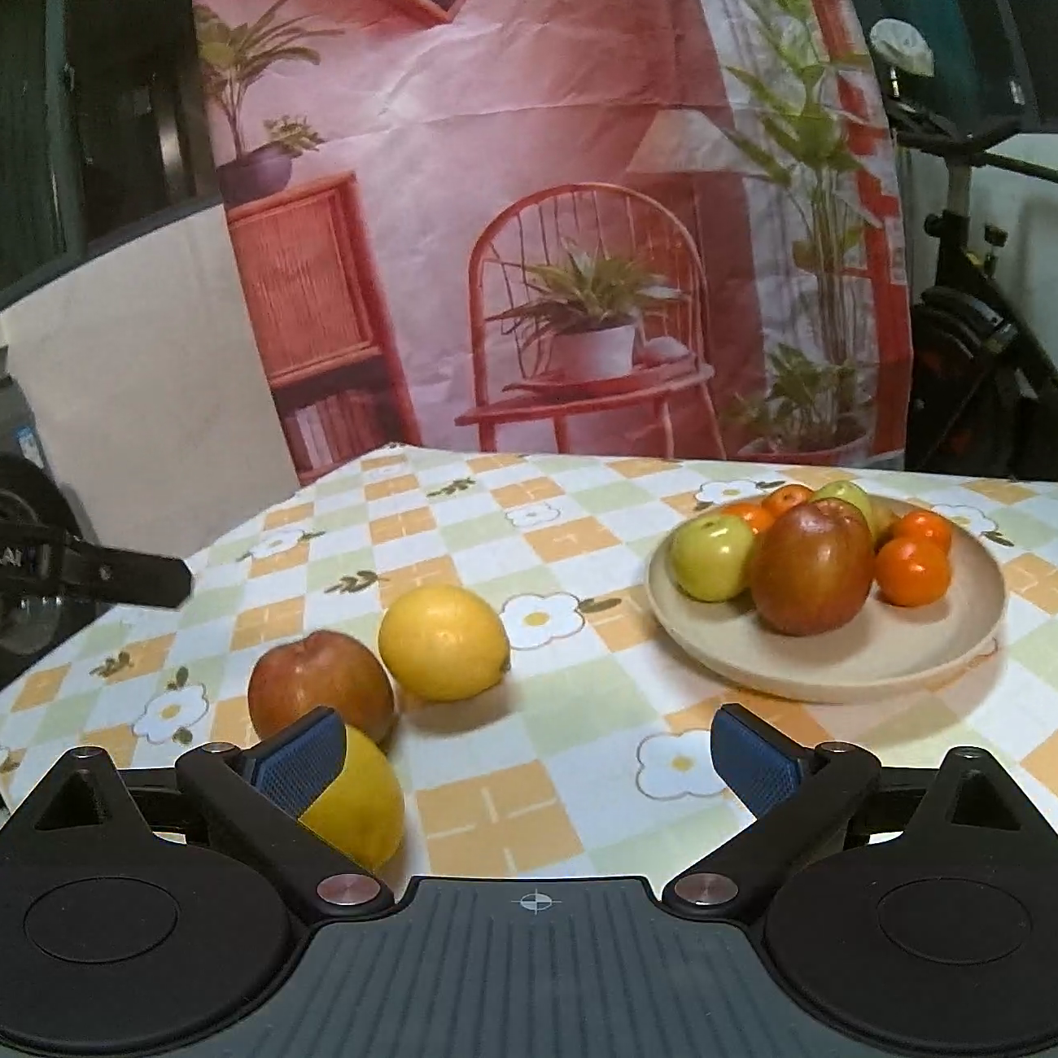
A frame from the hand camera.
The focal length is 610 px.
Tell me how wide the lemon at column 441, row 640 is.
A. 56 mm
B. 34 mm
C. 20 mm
A.
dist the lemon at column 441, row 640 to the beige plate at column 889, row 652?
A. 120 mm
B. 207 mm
B.
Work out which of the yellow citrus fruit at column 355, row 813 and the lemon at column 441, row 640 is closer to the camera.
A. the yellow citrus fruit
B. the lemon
A.
